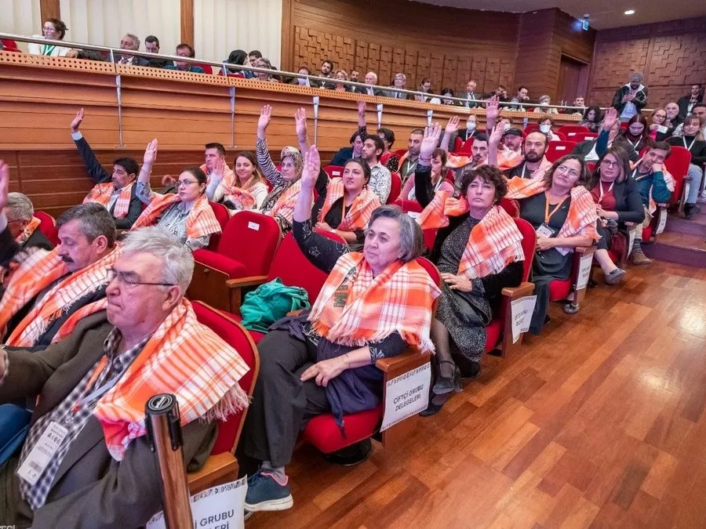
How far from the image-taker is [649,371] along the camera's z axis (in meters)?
2.18

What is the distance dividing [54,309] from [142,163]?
228cm

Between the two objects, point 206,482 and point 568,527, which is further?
point 568,527

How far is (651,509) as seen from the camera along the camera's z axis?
4.56 ft

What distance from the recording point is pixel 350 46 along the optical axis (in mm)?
7449

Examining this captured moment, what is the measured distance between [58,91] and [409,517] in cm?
314

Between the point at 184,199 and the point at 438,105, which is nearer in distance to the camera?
the point at 184,199

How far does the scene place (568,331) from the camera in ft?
8.53

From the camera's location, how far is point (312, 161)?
1.72 metres

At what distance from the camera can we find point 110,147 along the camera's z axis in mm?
3060

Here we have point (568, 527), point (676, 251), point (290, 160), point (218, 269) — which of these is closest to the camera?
point (568, 527)

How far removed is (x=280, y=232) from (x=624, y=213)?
7.44 ft

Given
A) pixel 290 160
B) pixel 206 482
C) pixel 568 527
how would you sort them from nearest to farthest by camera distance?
pixel 206 482 → pixel 568 527 → pixel 290 160

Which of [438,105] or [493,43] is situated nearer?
[438,105]

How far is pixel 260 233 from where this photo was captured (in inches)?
83.4

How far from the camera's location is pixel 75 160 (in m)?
2.96

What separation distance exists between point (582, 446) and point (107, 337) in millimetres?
1579

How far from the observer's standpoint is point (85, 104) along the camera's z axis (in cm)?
293

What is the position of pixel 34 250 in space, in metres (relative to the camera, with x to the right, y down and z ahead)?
(-1.15, -0.05, 1.55)

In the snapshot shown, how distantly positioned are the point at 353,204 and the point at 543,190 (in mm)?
1060

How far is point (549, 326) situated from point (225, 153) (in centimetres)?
274

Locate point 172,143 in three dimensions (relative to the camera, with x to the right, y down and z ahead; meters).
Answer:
(-1.40, -0.94, 3.42)

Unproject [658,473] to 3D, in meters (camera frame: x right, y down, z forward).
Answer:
(0.96, 0.67, 1.54)
